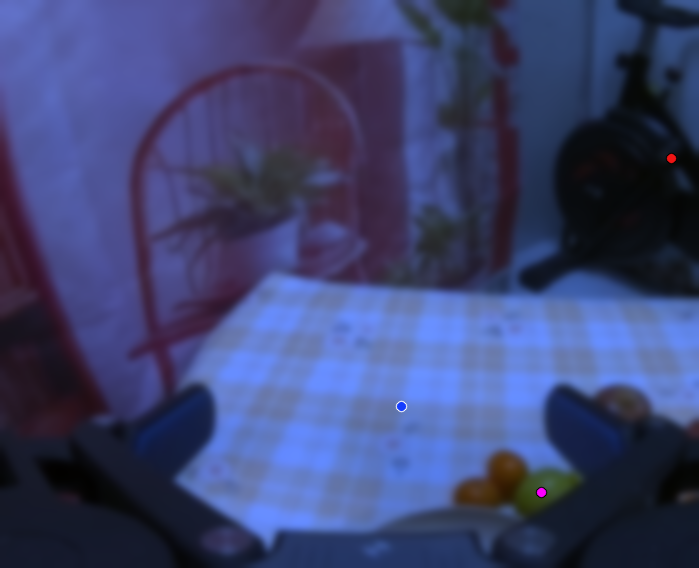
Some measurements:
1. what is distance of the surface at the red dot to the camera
~118.2 centimetres
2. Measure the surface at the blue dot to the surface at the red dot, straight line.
~116.8 centimetres
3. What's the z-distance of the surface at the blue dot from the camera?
~50.9 centimetres
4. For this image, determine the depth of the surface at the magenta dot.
~35.2 centimetres
